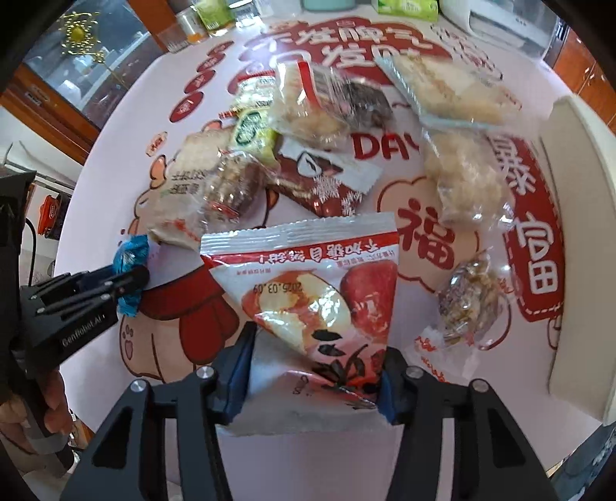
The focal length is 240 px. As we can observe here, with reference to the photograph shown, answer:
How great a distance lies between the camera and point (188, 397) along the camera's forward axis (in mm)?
58

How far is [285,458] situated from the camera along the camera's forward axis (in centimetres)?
12.9

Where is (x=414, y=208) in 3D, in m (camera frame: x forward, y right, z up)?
(0.154, 0.075, 0.041)

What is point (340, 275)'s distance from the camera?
0.286 ft

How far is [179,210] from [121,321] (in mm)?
132

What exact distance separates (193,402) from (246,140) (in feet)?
0.611

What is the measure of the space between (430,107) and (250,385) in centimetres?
21.7

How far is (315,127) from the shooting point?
0.486 feet

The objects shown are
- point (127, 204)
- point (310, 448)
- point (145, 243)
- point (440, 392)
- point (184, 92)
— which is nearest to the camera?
point (440, 392)

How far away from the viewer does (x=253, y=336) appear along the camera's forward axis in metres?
0.091

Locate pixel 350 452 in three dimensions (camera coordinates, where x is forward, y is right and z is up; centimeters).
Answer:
(12.4, 2.9, -13.0)

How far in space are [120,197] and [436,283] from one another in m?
0.344

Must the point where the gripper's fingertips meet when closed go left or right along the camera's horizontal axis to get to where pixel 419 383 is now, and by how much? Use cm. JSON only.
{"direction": "right", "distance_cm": 3.7}

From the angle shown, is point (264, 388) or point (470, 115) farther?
point (470, 115)

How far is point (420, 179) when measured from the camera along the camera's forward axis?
15.7cm

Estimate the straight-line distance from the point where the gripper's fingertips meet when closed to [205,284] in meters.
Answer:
0.091

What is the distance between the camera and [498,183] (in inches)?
4.68

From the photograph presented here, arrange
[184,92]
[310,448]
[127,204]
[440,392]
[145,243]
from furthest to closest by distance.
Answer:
[184,92]
[127,204]
[145,243]
[310,448]
[440,392]

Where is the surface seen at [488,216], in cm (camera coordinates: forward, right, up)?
(12.2, 12.1, 3.3)

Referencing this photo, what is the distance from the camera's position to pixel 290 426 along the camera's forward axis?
0.078 metres

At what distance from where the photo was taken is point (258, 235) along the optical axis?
0.096 metres

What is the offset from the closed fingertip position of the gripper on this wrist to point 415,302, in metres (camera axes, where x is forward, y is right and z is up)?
(0.011, 0.068, 0.013)

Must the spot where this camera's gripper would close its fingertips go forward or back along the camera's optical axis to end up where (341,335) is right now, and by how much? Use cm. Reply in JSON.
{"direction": "back", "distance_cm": 5.3}

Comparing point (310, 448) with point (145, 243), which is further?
point (145, 243)

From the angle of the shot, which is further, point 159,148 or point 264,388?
point 159,148

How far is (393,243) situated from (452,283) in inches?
2.42

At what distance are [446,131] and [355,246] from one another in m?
0.135
